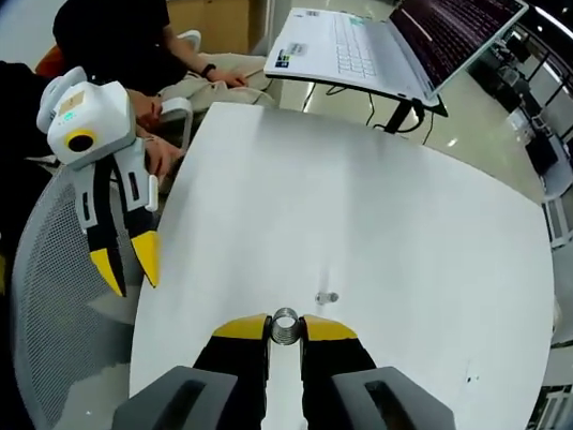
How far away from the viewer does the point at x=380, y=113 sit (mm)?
1474 mm
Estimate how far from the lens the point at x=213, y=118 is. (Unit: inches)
15.3 in
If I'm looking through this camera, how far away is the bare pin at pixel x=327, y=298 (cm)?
24.7 cm
